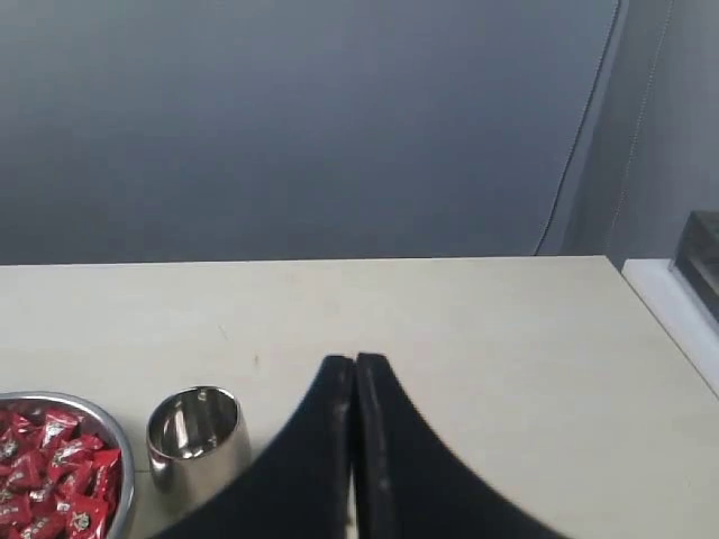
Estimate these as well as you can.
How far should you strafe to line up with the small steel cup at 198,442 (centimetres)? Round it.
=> left 12
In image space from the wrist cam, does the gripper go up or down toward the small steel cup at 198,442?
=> down
